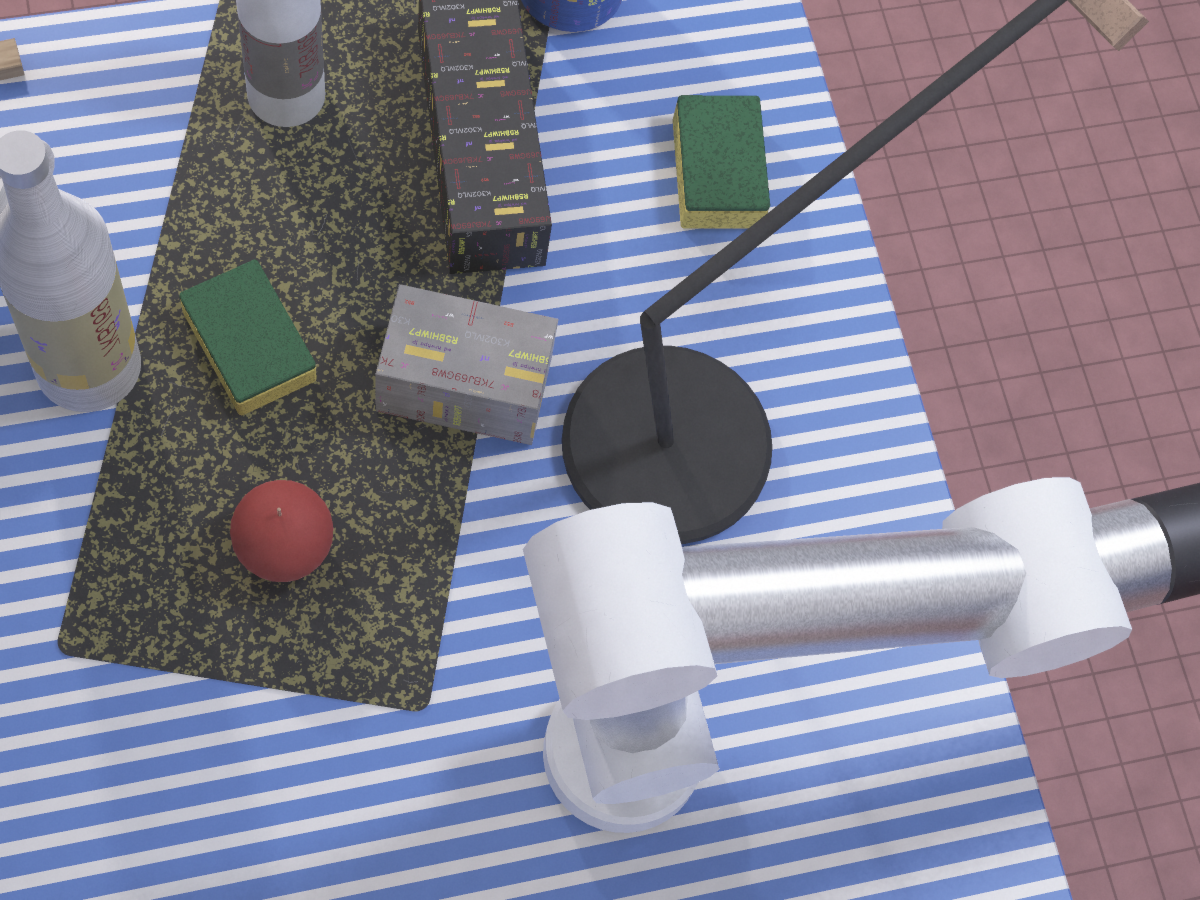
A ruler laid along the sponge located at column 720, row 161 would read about 0.11 meters.
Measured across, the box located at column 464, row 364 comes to 0.12 meters.
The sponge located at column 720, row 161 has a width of 0.07 meters.
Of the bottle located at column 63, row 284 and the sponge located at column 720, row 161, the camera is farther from the sponge.
